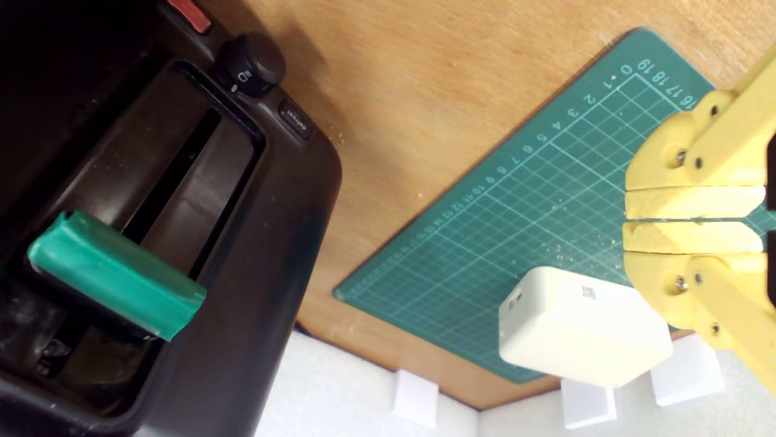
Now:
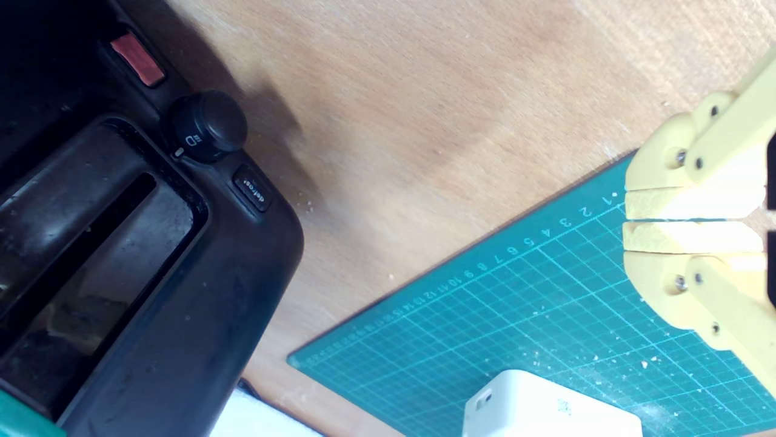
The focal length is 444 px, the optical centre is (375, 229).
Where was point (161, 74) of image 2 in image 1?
[208, 22]
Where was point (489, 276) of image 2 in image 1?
[509, 178]
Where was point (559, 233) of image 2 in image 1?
[569, 124]
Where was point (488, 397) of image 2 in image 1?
[519, 296]
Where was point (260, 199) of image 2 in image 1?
[303, 127]
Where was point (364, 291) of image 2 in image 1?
[396, 214]
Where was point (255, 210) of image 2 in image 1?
[300, 137]
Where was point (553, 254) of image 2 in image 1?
[565, 146]
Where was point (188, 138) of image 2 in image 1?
[240, 75]
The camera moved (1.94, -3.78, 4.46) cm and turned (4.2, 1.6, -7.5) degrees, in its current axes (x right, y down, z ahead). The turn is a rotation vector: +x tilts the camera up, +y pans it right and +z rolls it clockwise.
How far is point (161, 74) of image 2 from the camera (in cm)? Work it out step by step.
In image 1: (208, 22)
Lens distortion: small
With the camera's turn undone = (208, 22) rotated by (-4.2, -1.6, 7.5) degrees = (225, 38)
Shift in x = 225 − 161 = 64 px
Pixels from centre = 225 − 375 = -150 px
Depth = (focal length × move right − pixels from centre × move ahead) / shift = (444 × 1.94 − (-150) × 4.46) / 64 = (861.36 − (-669)) / 64 = 1530.36 / 64 = 23.9 cm
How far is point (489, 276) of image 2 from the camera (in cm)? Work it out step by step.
In image 1: (509, 178)
Lens distortion: small
With the camera's turn undone = (509, 178) rotated by (-4.2, -1.6, 7.5) degrees = (498, 228)
Shift in y = 228 − 276 = -48 px
Pixels from centre = 228 − 229 = -1 px
Depth = (focal length × move down − pixels from centre × move ahead) / shift = (444 × (-3.78) − (-1) × 4.46) / (-48) = (-1678.32 − (-4.46)) / (-48) = -1673.86 / (-48) = 34.9 cm
